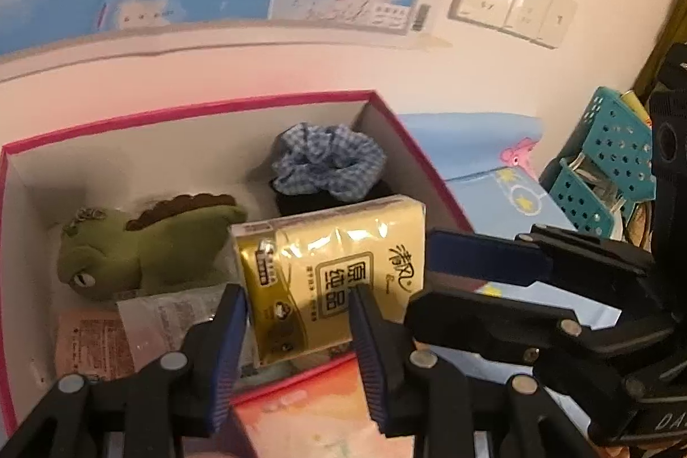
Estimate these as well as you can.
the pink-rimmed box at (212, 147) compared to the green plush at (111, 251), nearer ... The green plush
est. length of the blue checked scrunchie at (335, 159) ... 7.9 cm
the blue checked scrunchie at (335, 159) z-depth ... 25.3 cm
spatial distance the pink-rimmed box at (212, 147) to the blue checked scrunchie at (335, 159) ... 9.0 cm
